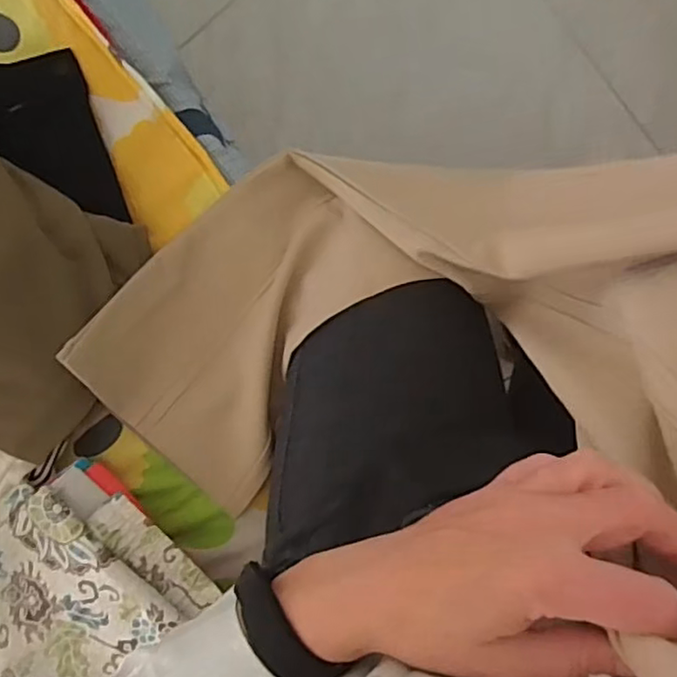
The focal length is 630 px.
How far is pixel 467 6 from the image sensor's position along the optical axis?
1.122 metres

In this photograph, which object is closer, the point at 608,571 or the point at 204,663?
the point at 608,571

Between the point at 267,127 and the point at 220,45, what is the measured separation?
172mm

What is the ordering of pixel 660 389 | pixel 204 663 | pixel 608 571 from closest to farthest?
pixel 608 571, pixel 204 663, pixel 660 389

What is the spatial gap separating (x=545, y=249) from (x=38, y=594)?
22.05 inches

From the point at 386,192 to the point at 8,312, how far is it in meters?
0.350

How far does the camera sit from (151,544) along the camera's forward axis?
1.874 feet

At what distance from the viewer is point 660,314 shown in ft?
1.353

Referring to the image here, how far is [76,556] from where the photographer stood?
0.546 metres

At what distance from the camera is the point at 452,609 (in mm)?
246

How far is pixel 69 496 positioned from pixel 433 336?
1.243ft

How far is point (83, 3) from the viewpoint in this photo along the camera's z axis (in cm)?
61.5

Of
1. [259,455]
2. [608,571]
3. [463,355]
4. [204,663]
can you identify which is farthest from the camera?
[259,455]

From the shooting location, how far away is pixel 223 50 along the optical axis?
1.174 metres

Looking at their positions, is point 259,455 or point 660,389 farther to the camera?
point 259,455

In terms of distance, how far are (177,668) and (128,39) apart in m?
0.577

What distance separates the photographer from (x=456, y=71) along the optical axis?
3.726 ft

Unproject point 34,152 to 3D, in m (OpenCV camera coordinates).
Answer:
(-0.297, -0.178, 0.594)

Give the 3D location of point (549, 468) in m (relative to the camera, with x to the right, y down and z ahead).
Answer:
(0.090, 0.058, 0.281)

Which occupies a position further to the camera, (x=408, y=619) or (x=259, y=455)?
(x=259, y=455)

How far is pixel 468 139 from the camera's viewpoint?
1.143m

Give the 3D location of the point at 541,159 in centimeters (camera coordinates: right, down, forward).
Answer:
(32.8, -29.0, 113.1)

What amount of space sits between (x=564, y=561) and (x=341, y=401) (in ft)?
0.992
